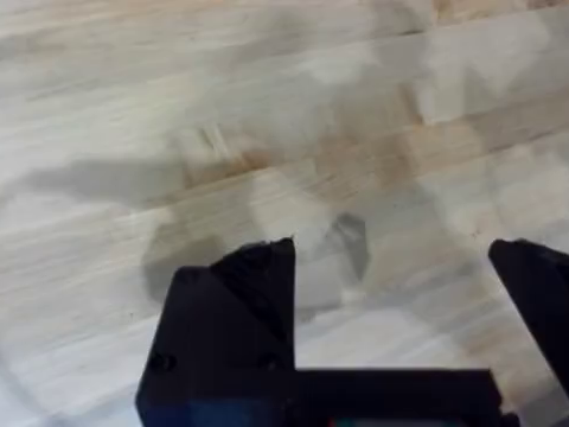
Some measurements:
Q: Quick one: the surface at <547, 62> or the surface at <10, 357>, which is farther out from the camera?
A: surface at <547, 62>
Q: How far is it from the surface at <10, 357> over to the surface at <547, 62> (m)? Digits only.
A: 0.576
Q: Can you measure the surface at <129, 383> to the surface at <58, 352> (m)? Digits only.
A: 0.058
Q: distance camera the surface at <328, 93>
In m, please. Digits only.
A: 0.390
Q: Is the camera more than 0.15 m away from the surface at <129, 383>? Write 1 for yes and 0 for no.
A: 1
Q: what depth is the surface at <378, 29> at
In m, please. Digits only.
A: 0.406
